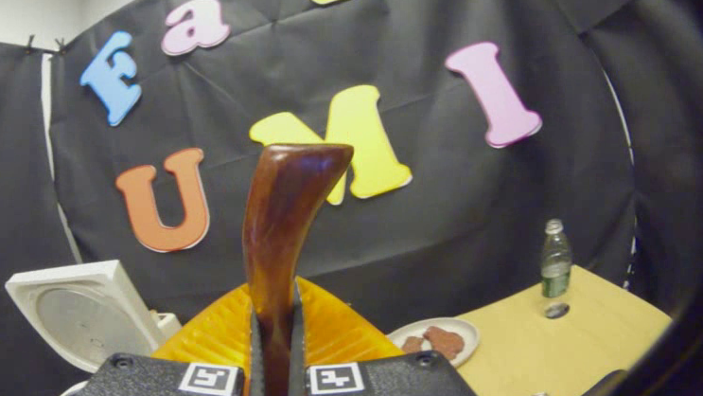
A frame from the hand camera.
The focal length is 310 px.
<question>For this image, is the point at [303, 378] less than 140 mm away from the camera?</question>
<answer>yes</answer>
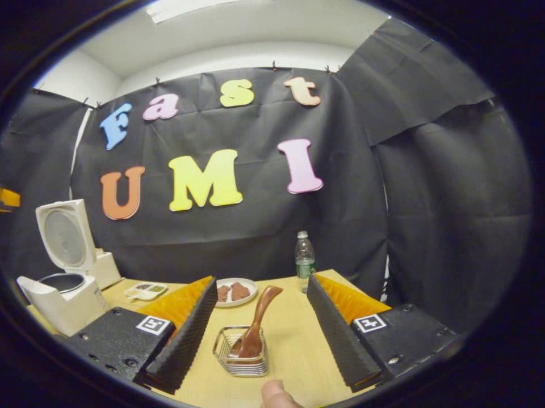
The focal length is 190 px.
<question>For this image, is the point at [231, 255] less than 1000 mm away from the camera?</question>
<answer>yes</answer>
